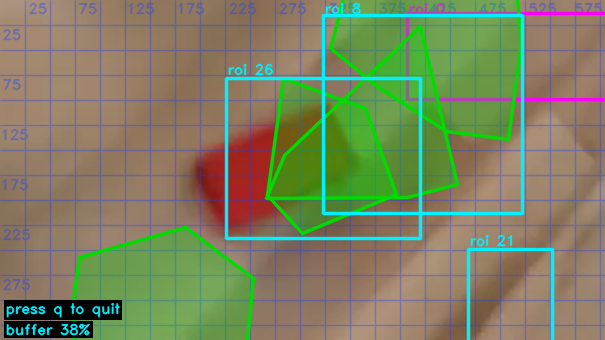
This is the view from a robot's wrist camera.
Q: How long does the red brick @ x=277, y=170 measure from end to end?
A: 6.4 centimeters
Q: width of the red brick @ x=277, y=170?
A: 3.2 centimeters
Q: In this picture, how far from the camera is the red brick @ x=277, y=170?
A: 29.7 centimeters
